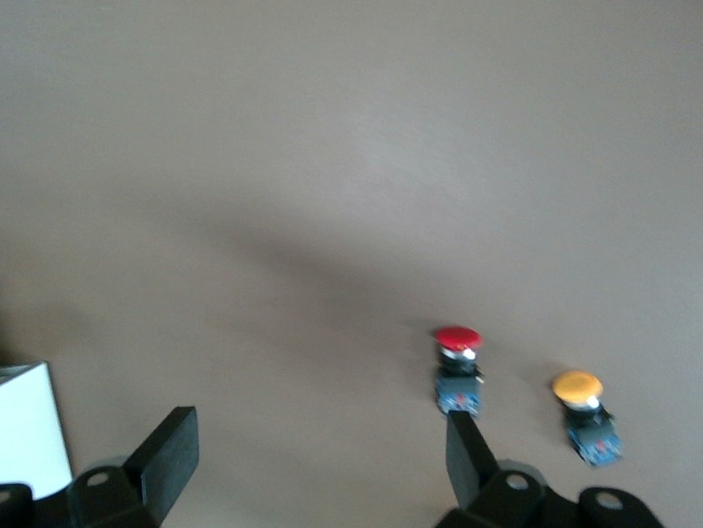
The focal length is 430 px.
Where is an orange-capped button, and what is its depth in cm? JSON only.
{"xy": [579, 387], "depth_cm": 38.0}
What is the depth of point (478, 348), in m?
0.399
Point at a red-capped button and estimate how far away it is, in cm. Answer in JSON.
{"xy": [456, 342], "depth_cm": 36.8}
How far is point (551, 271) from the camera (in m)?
0.385
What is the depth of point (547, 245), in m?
0.382
